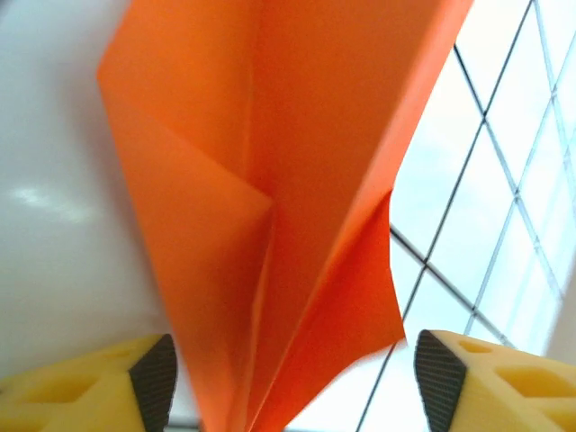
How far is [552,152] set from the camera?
0.329 metres

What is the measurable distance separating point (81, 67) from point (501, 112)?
248mm

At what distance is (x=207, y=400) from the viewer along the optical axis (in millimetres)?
111

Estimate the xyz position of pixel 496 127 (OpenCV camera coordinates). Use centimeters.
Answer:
(13.8, -6.1, 23.3)

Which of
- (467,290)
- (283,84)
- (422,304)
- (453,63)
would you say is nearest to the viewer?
(283,84)

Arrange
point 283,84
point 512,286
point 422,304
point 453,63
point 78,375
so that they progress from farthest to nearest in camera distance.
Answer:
point 512,286 > point 422,304 > point 453,63 > point 283,84 > point 78,375

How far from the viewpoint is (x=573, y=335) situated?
0.509 meters

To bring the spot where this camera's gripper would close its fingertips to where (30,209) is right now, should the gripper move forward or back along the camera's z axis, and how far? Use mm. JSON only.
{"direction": "back", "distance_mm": 17}

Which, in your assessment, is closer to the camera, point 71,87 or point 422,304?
point 71,87

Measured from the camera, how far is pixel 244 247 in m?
0.109

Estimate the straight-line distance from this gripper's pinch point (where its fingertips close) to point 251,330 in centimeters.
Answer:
2.6

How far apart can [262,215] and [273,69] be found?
0.043 metres

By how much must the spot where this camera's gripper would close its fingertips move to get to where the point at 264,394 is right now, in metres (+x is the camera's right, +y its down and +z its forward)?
(-0.010, 0.021, 0.020)

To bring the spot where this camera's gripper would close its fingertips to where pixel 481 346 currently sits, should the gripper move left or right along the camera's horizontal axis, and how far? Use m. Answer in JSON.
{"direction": "right", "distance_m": 0.041}

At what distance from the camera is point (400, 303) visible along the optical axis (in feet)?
0.625

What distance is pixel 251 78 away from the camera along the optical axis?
10.5 cm

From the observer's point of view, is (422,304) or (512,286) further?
(512,286)

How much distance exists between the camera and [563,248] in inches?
17.17

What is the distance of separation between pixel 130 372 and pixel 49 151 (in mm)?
50

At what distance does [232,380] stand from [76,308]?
2.09 inches

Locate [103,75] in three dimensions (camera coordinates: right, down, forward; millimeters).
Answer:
(-42, -33, 80)

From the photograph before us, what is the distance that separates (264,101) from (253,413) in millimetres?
97

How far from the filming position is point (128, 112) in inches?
3.33

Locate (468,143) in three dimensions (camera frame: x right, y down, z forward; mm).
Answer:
(107, -45, 210)

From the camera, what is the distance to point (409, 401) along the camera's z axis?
0.718 ft

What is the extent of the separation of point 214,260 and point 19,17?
0.070 metres

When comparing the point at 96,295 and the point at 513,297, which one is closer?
the point at 96,295
